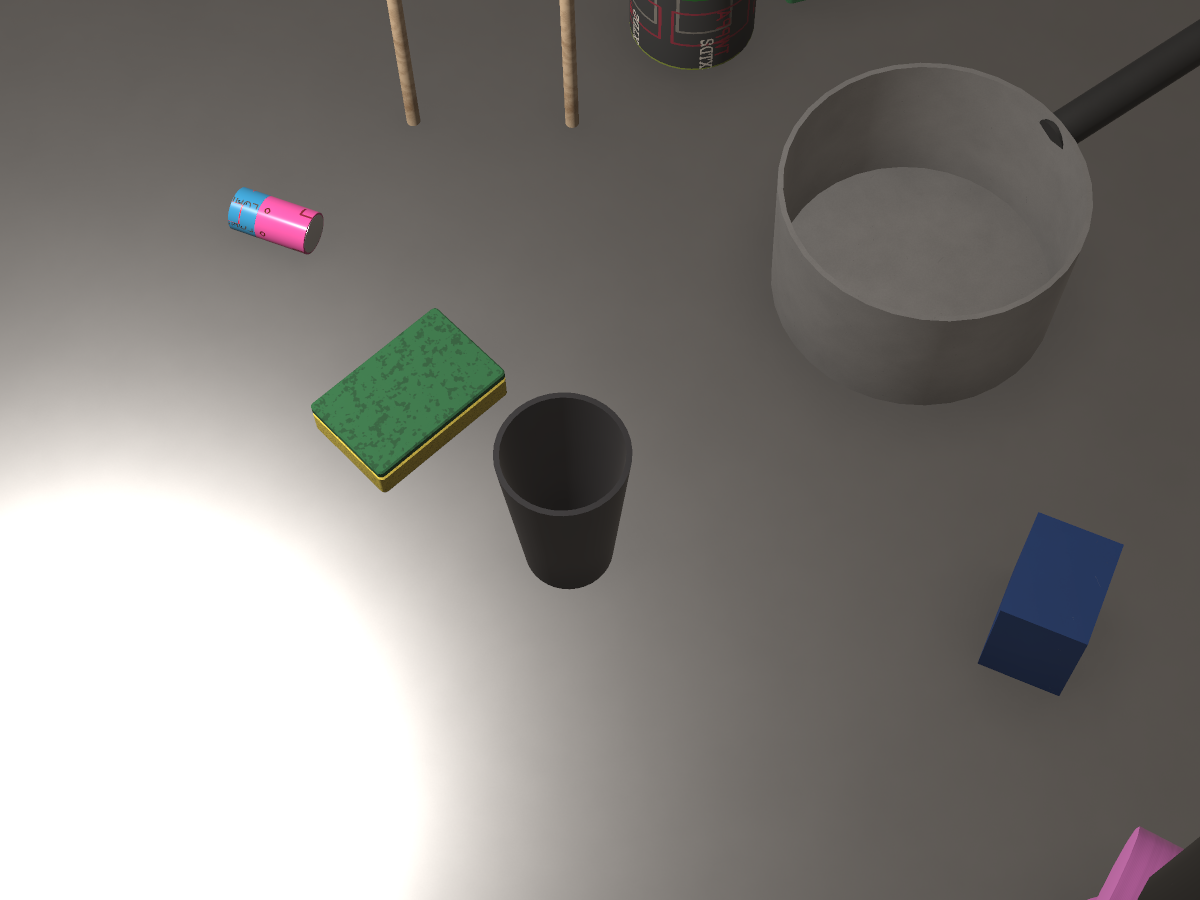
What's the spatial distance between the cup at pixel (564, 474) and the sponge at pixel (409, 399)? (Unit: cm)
10.4
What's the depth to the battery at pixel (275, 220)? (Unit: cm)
112.9
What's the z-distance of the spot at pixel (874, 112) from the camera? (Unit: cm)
111.5
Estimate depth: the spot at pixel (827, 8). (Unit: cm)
122.8
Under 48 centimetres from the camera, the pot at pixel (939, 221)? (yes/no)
No
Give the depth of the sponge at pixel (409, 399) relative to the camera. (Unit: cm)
107.1
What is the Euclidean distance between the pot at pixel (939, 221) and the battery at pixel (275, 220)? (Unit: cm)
39.1
